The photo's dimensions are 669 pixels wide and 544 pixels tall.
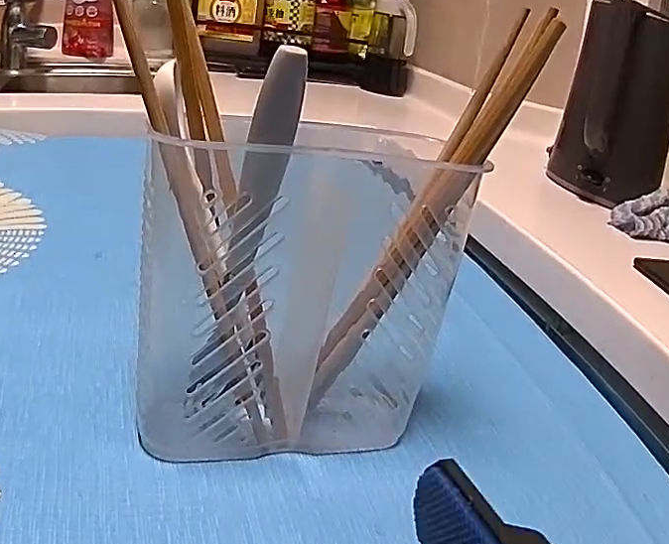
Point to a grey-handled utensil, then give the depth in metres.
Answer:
(278,93), 0.212 metres

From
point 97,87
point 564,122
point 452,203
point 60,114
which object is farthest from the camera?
point 97,87

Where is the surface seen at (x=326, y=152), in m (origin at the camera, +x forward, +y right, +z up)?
(0.231, -0.002, 0.045)

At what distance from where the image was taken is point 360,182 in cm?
24.3

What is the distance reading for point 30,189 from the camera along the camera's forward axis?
51.5 centimetres

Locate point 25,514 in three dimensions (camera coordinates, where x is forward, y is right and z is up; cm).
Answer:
(21.8, -12.5, -10.4)

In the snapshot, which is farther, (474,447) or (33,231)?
(33,231)

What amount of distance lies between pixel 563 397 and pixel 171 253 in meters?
0.29

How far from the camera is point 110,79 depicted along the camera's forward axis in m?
1.01

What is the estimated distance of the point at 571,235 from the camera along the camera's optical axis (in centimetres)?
54.4

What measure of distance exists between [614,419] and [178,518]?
29.8 cm

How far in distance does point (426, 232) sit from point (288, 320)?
7.2cm

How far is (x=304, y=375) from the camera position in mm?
280

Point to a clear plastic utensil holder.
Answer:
[382, 401]

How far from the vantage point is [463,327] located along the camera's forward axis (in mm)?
451

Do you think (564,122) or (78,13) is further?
(78,13)

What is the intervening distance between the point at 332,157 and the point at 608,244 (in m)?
0.42

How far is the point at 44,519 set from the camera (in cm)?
21.9

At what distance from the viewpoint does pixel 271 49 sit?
1.09 meters
